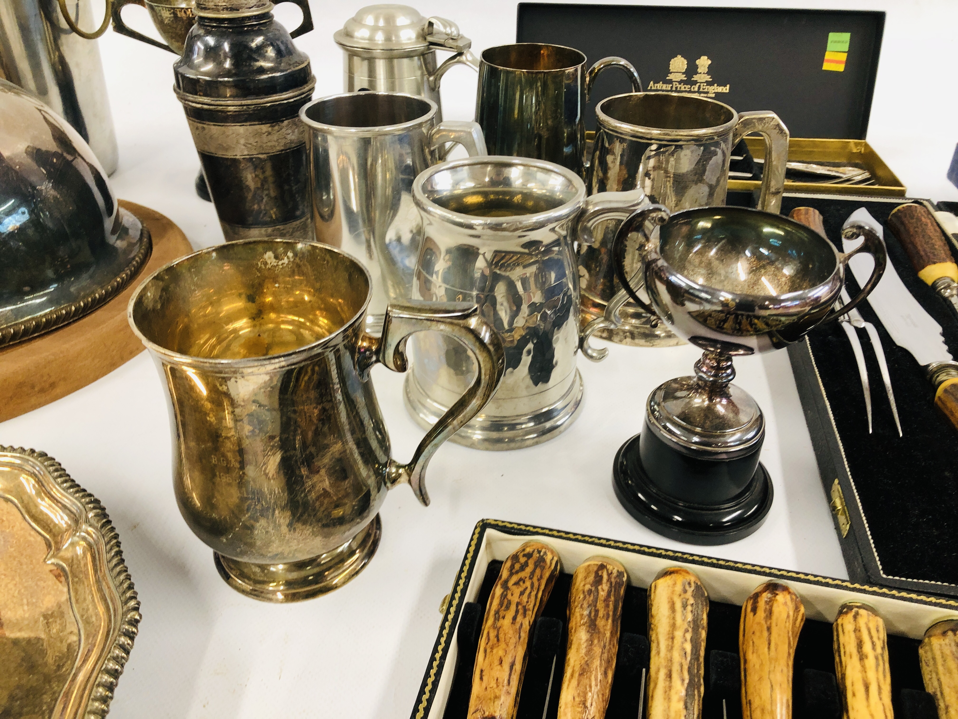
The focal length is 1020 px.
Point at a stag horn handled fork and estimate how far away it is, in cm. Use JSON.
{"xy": [854, 326], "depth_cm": 56.2}
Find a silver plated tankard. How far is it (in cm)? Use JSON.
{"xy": [509, 286], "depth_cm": 46.2}
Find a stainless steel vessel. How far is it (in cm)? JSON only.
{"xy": [287, 406], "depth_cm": 38.8}
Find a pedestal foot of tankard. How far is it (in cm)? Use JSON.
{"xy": [500, 425], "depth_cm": 51.0}
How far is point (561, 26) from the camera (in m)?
0.794
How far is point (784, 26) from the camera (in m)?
0.799
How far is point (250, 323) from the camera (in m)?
0.464
